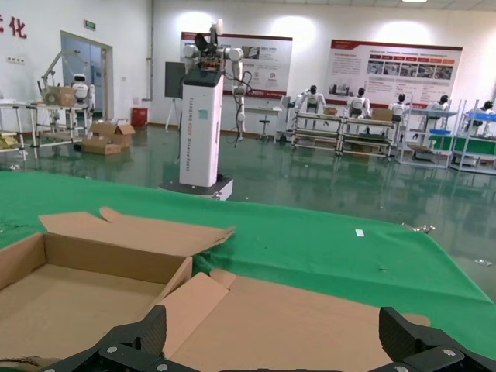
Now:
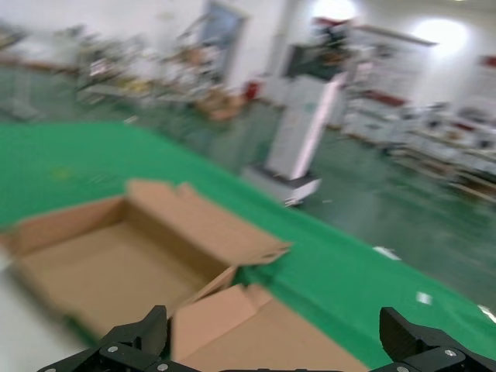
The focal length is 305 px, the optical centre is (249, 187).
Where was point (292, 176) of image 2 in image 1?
[209, 183]
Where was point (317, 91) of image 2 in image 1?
[206, 96]
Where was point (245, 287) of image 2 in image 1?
[207, 274]
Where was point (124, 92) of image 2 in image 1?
out of view
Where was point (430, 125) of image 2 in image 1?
[311, 107]
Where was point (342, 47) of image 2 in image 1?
[217, 51]
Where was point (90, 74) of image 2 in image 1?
out of view
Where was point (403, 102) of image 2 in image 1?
[281, 94]
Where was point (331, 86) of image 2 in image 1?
[217, 89]
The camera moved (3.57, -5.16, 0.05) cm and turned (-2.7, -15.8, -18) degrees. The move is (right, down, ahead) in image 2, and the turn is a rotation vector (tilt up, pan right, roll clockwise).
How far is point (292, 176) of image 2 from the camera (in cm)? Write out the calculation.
In image 1: (209, 183)
Lens distortion: small
Corrected for the turn = (209, 183) rotated by (2.7, 15.8, 18) degrees = (298, 170)
Parallax in x = 298 - 292 = 6 px, too small to triangulate
Estimated depth: about 259.4 cm
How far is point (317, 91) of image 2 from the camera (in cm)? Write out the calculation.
In image 1: (206, 96)
Lens distortion: small
Corrected for the turn = (206, 96) rotated by (2.7, 15.8, 18) degrees = (323, 83)
Parallax in y = 83 - 91 = -8 px, too small to triangulate
Estimated depth: about 236.5 cm
